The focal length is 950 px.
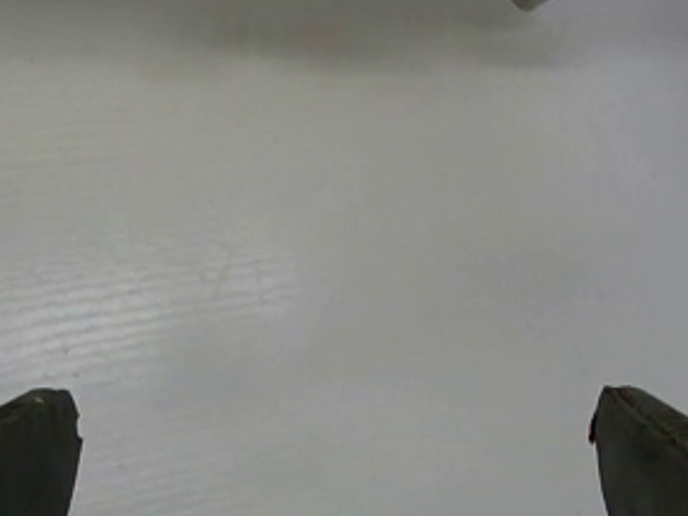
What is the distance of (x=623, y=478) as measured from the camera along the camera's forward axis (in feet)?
0.439

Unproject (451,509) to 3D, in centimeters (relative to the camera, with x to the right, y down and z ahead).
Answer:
(4.7, 10.9, 40.4)

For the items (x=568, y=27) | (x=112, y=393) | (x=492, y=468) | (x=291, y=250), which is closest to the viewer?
(x=112, y=393)

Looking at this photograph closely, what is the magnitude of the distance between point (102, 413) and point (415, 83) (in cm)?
21.8

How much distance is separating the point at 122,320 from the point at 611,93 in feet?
1.065

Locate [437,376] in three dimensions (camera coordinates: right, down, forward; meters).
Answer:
(0.041, 0.053, 0.416)

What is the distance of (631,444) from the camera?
0.429 feet

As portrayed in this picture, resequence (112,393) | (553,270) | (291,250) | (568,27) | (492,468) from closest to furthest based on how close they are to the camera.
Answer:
(112,393) → (291,250) → (492,468) → (553,270) → (568,27)

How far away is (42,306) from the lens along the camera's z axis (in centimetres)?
32.7

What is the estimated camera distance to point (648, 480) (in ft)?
0.403

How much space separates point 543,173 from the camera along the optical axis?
1.603 feet

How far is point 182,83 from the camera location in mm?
380

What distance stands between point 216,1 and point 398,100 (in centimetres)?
9.6

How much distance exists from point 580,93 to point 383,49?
0.134m

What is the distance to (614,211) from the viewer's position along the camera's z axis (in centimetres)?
51.3

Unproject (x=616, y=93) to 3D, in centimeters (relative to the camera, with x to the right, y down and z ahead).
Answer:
(15.6, -9.4, 54.1)

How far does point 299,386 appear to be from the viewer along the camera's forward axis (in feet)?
1.236

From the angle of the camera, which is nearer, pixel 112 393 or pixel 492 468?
pixel 112 393

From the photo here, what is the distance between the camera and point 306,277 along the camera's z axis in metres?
0.391

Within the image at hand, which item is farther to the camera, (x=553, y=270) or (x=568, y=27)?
(x=568, y=27)

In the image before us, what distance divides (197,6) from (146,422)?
6.73 inches

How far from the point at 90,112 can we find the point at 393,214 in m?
0.140
